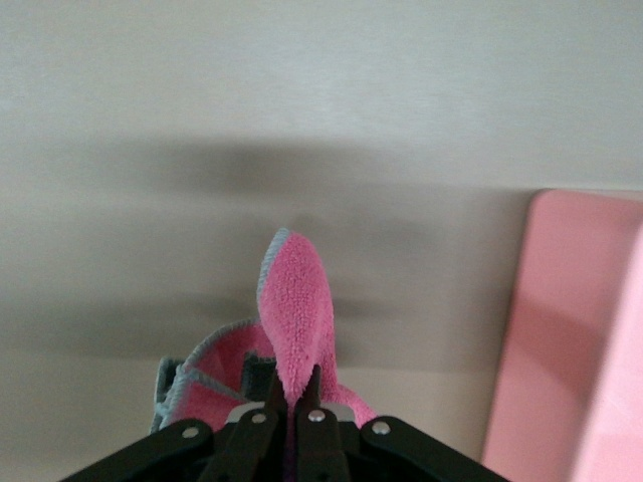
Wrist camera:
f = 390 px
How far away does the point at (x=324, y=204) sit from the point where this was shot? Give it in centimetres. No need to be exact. 25 centimetres
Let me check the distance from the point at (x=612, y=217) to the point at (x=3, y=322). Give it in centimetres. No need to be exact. 37 centimetres
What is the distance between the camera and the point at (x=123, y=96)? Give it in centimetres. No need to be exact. 23 centimetres
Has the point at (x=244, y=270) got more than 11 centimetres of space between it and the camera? yes
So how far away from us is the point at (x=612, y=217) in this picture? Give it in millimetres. 170 millimetres
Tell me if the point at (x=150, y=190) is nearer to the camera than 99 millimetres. no
